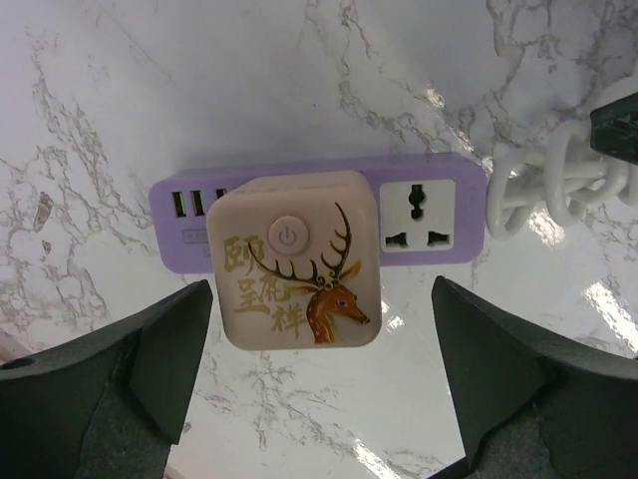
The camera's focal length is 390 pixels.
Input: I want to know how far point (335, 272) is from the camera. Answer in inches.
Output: 5 in
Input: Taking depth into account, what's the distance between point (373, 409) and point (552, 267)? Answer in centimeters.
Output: 14 cm
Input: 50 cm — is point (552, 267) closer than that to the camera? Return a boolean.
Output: True
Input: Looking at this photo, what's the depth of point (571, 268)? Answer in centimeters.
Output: 21 cm
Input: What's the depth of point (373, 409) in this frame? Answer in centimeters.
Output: 25 cm
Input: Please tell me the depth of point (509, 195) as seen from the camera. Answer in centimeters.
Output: 20 cm
